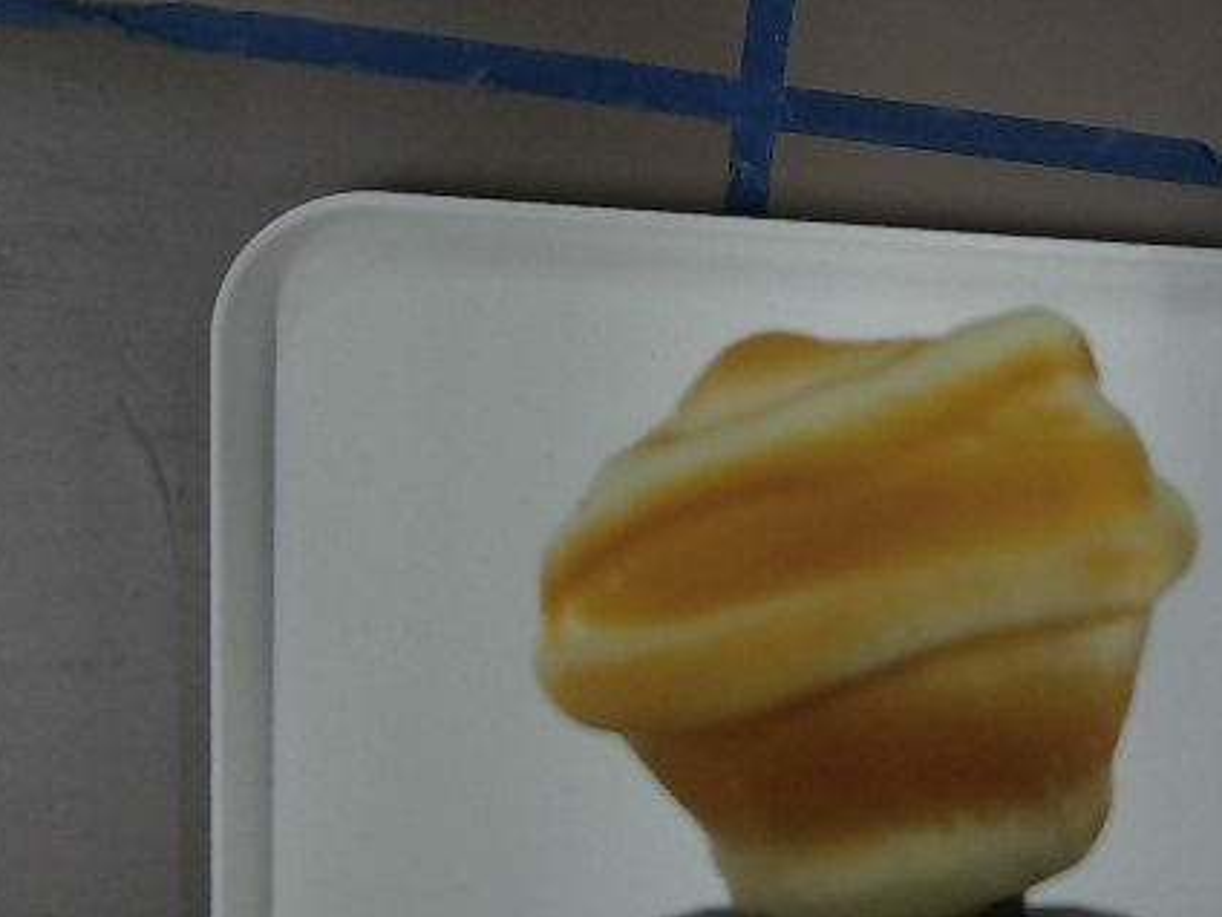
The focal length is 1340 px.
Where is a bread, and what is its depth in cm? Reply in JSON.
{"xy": [854, 598], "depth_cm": 11.3}
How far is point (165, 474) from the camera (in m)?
0.306
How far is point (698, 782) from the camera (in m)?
0.117
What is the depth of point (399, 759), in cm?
31.9
